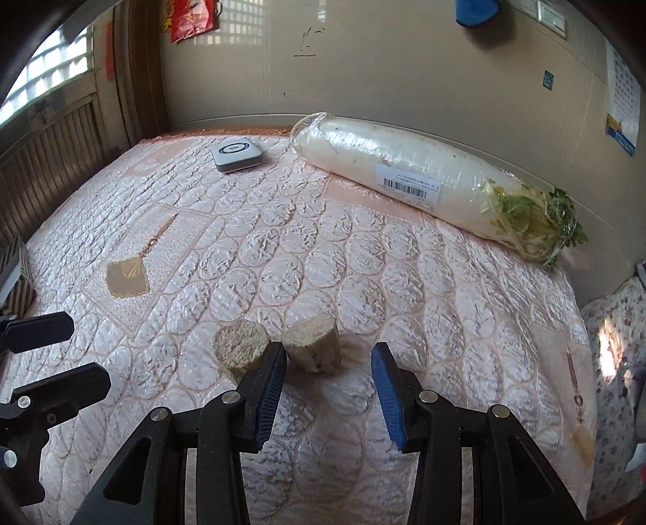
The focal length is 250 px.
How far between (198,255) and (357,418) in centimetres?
16.4

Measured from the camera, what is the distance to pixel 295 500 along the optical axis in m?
0.084

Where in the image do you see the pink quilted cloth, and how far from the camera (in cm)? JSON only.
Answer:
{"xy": [363, 259], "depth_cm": 18.0}

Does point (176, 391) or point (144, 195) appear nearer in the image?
point (176, 391)

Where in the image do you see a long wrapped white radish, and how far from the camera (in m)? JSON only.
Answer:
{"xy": [424, 186], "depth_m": 0.188}

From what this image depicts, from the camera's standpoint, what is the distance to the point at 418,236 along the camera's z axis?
0.199m

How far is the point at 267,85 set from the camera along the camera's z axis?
0.449 m

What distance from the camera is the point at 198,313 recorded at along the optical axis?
5.76 inches

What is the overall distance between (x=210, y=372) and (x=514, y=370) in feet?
0.611

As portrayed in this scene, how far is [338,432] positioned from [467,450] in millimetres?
72

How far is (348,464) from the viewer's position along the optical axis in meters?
0.096

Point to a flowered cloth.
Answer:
[614,364]

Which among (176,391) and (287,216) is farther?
(287,216)

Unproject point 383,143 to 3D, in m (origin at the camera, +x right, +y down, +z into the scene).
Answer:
(0.053, -0.129, 0.193)

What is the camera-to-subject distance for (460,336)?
0.140 m

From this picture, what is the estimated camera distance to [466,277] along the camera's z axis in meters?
0.171

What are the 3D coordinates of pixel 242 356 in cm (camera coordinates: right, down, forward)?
(-3.9, 3.3, 11.0)

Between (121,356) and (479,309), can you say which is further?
(479,309)

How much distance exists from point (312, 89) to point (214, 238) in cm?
49.6

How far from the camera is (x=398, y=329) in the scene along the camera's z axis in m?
0.143
